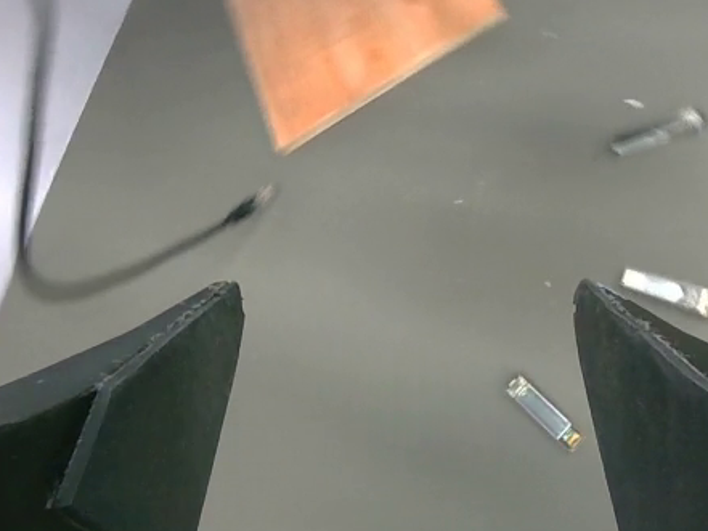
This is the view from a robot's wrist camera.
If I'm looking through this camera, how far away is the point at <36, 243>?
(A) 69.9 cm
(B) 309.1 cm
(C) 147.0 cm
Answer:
A
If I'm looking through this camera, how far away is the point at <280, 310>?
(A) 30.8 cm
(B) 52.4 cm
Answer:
B
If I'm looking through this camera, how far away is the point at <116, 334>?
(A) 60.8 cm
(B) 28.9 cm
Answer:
A
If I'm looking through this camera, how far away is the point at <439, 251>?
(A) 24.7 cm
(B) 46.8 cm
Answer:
B
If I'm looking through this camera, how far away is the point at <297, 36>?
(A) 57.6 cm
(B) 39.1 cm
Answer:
A
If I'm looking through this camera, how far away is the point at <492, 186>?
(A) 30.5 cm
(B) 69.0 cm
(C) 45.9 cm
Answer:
C
